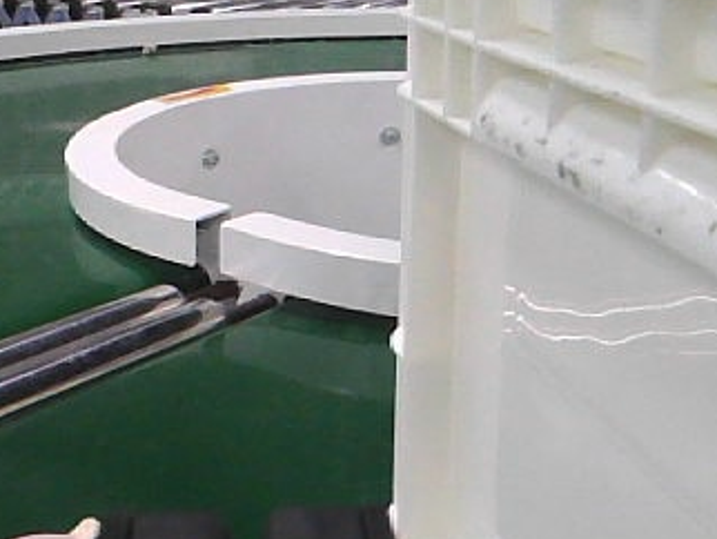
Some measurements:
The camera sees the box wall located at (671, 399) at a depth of 24.7 cm.
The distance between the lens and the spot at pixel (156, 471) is 47.3 cm.
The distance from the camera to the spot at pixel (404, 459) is 39.7 cm.
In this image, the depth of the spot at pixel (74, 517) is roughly 44.0 cm.
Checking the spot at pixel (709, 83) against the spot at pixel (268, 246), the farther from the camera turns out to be the spot at pixel (268, 246).
